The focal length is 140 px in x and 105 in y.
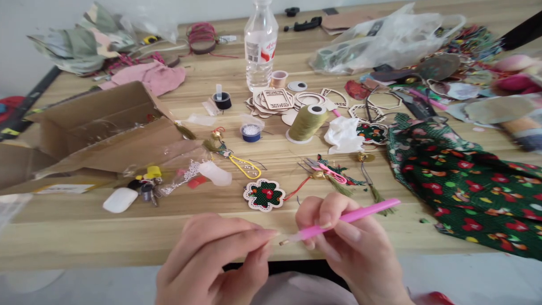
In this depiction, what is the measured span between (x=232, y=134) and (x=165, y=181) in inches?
8.28

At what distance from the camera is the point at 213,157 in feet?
1.001

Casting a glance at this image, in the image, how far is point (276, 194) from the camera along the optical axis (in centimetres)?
28.1

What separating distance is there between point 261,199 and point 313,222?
169 mm

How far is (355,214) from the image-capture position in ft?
0.445

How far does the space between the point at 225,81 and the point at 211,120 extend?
0.209m

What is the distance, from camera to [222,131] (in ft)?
1.124

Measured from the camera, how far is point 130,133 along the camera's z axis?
0.526 feet

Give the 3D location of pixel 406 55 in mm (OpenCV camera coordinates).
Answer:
(338, -330, 429)

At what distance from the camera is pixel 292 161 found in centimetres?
32.2

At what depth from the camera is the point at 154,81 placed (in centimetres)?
36.5

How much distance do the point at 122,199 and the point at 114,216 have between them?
3.9 cm

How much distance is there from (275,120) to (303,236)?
325 mm

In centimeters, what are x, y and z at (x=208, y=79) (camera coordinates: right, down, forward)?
(-20.7, -32.3, 43.2)

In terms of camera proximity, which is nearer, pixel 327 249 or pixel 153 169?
pixel 327 249

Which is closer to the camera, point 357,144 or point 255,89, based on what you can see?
point 357,144

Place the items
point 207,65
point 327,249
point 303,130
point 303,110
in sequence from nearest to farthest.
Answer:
point 327,249
point 303,110
point 303,130
point 207,65

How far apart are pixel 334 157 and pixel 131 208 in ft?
1.490

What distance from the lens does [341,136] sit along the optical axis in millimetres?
346

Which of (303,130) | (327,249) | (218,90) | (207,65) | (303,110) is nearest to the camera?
(327,249)

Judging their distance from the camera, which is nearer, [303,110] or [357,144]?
[303,110]

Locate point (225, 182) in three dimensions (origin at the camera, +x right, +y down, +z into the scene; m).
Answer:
(-0.088, 0.076, 0.252)

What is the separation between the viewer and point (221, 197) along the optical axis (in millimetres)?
273
